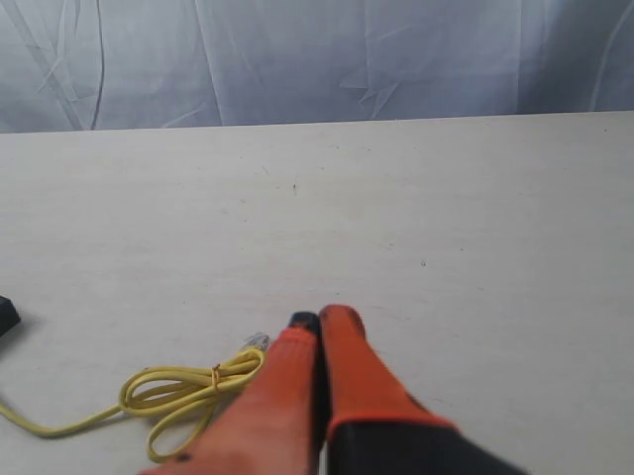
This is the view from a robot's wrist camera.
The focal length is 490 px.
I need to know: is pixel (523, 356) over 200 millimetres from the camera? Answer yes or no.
yes

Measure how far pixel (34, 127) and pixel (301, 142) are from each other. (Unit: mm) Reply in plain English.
Best guess: 546 millimetres.

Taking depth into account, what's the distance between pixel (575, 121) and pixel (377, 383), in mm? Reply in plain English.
I get 660 millimetres.

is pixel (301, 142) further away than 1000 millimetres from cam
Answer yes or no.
no

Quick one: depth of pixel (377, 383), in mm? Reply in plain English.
That's 83 millimetres.

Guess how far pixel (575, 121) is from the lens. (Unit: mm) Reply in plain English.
Pixel (575, 121) sits about 637 millimetres away.

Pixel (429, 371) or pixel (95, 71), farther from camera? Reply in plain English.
Looks like pixel (95, 71).

